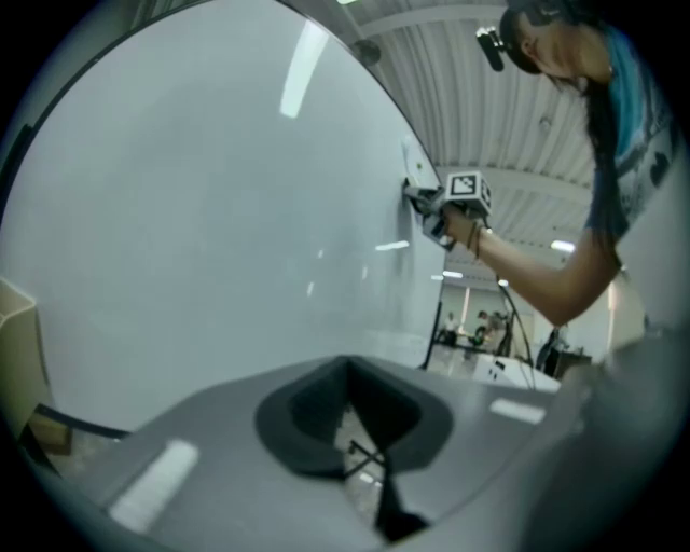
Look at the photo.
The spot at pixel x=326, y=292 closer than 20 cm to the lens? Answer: No.
